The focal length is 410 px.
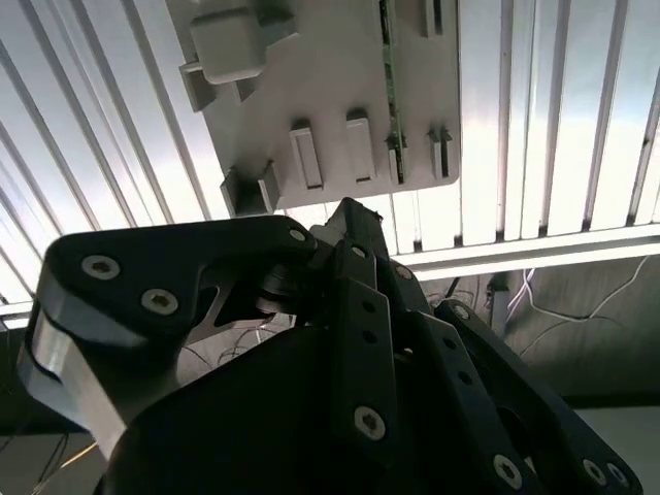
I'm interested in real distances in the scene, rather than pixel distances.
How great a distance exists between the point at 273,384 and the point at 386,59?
29.4 cm

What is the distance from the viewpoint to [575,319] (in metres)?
1.490

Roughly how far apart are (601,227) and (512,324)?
48.77 inches

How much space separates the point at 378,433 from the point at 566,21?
348 mm

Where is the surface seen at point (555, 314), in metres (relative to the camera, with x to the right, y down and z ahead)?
(0.827, 0.254, 1.479)

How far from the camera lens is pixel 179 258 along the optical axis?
8.7cm

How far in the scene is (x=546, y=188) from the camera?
0.373 metres

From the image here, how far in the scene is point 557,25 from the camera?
0.985 feet

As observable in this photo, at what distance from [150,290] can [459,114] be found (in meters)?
0.317

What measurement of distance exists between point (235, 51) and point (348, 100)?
15.5cm

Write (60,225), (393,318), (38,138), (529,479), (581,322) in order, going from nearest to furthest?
1. (529,479)
2. (393,318)
3. (38,138)
4. (60,225)
5. (581,322)

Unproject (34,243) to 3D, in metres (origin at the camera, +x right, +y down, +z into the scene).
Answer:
(-0.311, -0.001, 0.427)

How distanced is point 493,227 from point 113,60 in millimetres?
364

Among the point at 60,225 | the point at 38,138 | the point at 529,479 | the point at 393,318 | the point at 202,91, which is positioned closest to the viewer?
the point at 529,479

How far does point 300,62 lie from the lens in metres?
0.316

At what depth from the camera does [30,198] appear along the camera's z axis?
398 mm

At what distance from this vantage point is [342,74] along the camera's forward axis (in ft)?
1.046

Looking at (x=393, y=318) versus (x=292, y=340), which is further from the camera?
(x=393, y=318)

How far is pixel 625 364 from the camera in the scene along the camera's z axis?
5.245 feet

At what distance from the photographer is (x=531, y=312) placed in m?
1.479

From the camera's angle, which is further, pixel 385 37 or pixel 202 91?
pixel 202 91

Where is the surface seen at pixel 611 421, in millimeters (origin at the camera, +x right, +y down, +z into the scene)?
(1165, 730, 1665)
